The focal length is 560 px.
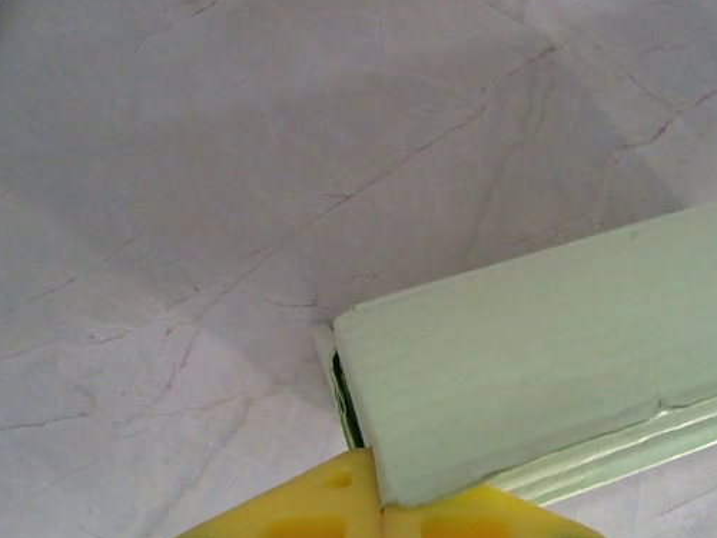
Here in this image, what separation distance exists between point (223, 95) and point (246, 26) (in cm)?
2.5

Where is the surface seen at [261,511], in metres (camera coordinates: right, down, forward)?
(-0.012, 0.031, 0.071)

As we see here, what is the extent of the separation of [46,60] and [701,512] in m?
0.294

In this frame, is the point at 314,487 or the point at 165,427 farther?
the point at 165,427

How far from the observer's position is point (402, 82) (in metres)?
0.202

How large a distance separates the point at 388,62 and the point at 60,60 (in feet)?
0.360

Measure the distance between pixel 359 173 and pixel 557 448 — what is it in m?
0.142

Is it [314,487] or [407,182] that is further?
[407,182]

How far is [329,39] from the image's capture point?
198 millimetres

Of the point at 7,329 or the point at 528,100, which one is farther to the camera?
the point at 528,100

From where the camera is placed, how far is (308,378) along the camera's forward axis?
0.199m

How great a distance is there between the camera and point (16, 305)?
187 mm

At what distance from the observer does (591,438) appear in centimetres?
7.3

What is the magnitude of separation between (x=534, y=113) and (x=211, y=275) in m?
0.132

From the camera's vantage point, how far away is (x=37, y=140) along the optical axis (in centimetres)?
18.7

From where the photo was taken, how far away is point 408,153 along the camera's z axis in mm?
202

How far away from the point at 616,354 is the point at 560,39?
0.166 metres

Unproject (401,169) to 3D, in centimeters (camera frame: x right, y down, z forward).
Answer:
(1.6, -3.6, 20.2)

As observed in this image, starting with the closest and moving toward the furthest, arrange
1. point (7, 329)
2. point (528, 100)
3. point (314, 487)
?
point (314, 487) < point (7, 329) < point (528, 100)

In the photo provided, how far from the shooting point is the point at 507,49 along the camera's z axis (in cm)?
20.6

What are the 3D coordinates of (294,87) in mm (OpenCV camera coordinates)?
(-22, -63, 197)

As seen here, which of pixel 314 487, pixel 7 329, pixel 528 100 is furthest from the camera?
pixel 528 100

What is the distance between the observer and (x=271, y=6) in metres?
0.196
